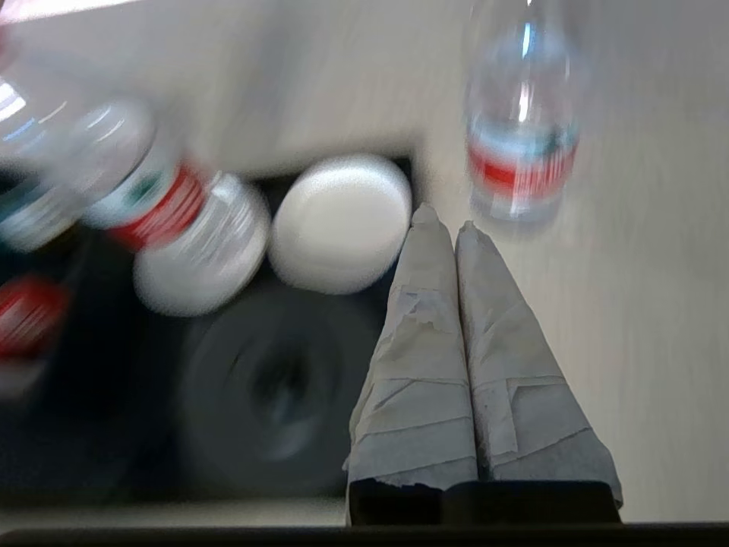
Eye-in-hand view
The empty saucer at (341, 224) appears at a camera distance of 35 centimetres.
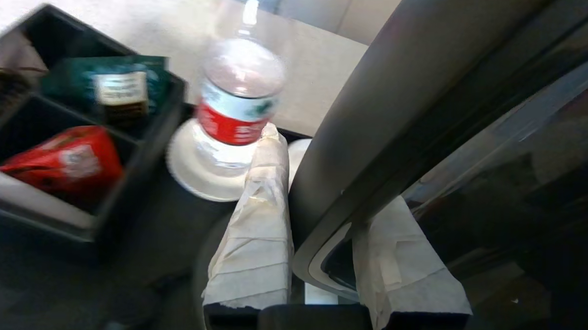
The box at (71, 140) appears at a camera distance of 22 centimetres.
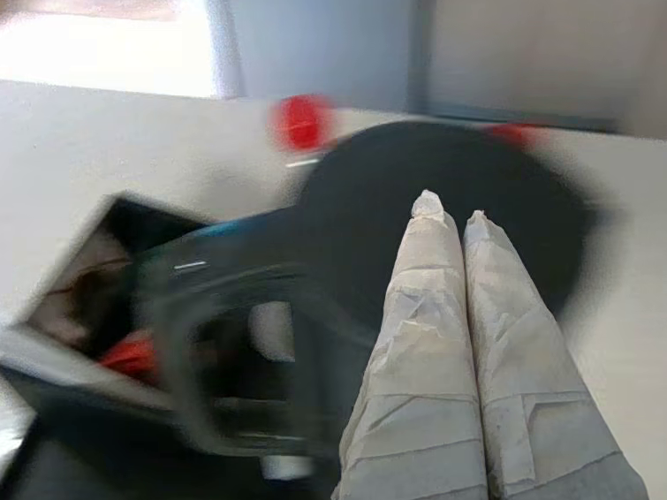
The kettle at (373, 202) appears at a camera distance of 22 centimetres.
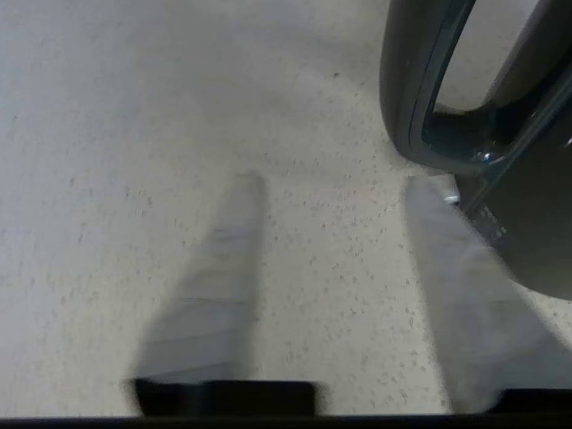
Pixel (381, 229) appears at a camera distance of 24 centimetres.
